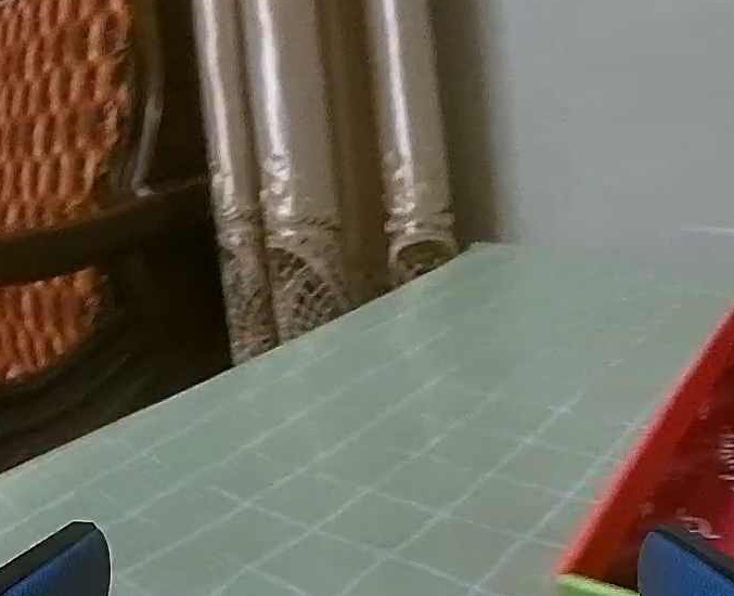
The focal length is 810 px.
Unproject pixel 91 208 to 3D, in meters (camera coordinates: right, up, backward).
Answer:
(-0.270, 0.089, -0.765)

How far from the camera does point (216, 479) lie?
343 millimetres

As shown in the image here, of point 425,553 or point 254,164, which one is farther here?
point 254,164

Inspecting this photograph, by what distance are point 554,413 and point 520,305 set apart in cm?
16.1

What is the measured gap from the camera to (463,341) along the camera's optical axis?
471mm

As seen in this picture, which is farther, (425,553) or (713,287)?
(713,287)

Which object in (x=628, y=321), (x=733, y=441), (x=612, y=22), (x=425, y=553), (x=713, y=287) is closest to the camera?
(x=425, y=553)

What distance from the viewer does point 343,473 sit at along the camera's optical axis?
34.0 centimetres

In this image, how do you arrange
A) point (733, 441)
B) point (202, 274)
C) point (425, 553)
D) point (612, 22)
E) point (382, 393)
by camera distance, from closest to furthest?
1. point (425, 553)
2. point (733, 441)
3. point (382, 393)
4. point (612, 22)
5. point (202, 274)

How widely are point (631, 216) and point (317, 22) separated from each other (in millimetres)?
311

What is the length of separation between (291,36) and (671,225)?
1.150 feet

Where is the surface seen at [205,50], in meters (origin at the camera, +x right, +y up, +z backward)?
(-0.141, 0.216, -0.677)

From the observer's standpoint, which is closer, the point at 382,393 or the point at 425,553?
the point at 425,553

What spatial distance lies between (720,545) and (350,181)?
510 millimetres

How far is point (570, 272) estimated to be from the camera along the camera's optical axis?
0.585m

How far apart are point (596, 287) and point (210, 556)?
1.142 feet

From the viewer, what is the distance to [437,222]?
2.338 ft

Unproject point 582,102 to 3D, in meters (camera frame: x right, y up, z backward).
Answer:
(0.181, 0.166, -0.657)

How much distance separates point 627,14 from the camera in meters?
0.606

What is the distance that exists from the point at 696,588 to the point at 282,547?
205mm

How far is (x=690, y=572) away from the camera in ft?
0.366

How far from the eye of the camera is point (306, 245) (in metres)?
0.687

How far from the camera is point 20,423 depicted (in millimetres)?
709
